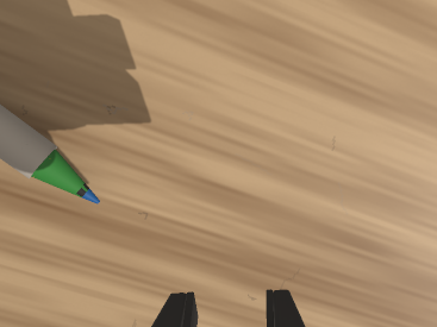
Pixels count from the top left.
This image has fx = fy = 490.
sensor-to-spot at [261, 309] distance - 21.6 centimetres
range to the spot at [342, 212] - 19.8 centimetres
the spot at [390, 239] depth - 20.2 centimetres
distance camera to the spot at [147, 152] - 19.2 centimetres
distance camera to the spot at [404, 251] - 20.4 centimetres
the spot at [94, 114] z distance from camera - 18.7 centimetres
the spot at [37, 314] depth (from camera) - 21.9 centimetres
